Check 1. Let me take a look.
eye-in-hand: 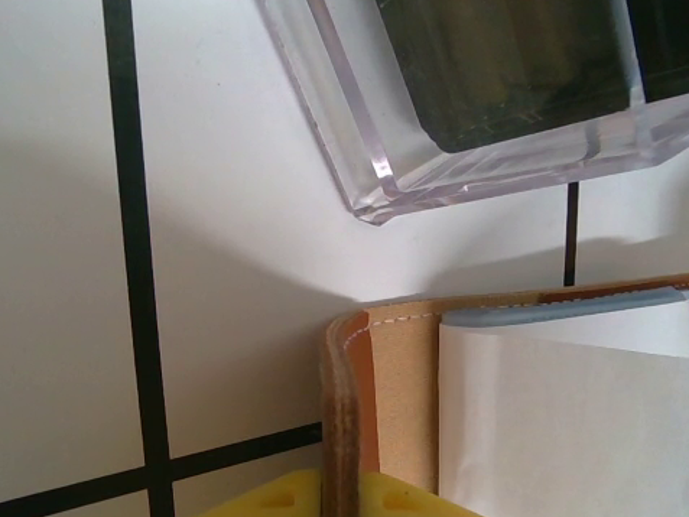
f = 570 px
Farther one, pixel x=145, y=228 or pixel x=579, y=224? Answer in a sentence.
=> Pixel x=579, y=224 is further away.
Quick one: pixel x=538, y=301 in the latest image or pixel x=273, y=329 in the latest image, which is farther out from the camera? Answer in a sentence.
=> My answer is pixel x=538, y=301 in the latest image.
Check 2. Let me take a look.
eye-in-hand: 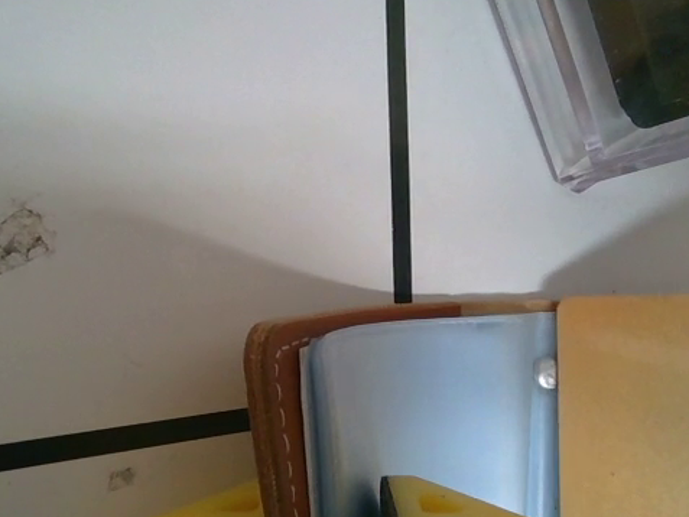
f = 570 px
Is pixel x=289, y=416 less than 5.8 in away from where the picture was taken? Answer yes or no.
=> yes
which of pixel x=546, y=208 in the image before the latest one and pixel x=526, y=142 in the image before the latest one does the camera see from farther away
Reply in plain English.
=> Pixel x=546, y=208 in the image before the latest one, I'd say.
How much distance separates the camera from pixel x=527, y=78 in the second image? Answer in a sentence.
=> Its depth is about 4.7 in.
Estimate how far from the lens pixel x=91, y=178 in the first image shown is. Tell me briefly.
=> Around 3.2 in.
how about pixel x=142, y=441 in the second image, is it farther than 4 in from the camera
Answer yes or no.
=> no
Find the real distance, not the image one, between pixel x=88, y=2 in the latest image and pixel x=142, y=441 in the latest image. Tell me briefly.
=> Roughly 2.6 in.
